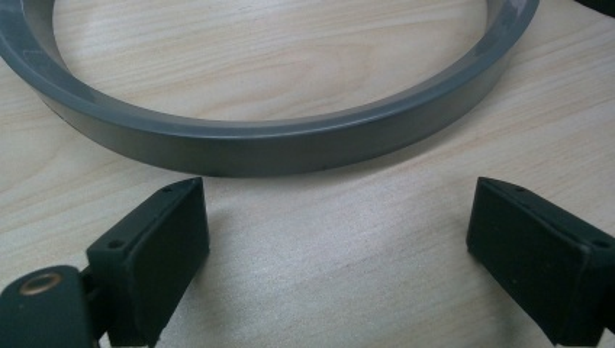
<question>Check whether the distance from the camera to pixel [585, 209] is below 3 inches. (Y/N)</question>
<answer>N</answer>
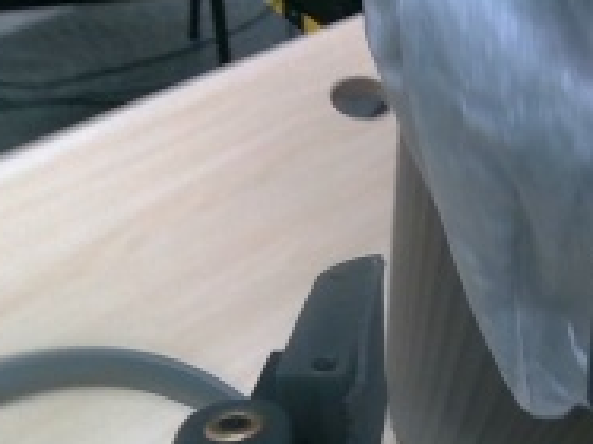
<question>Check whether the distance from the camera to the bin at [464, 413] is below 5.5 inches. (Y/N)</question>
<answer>N</answer>
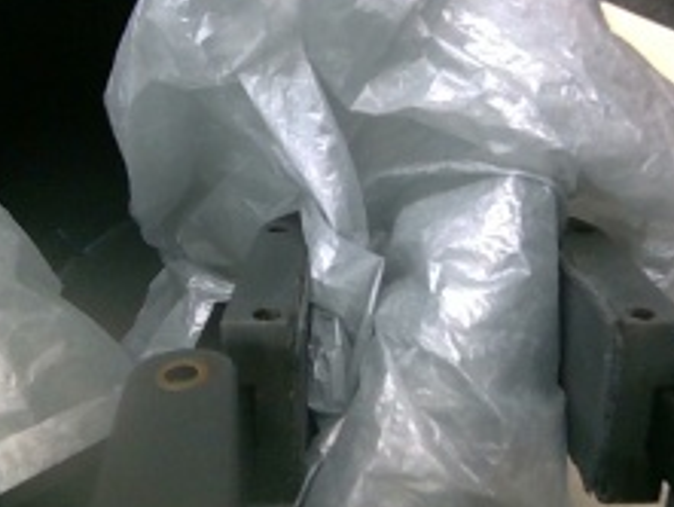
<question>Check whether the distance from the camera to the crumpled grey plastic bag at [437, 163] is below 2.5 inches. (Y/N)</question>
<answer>N</answer>
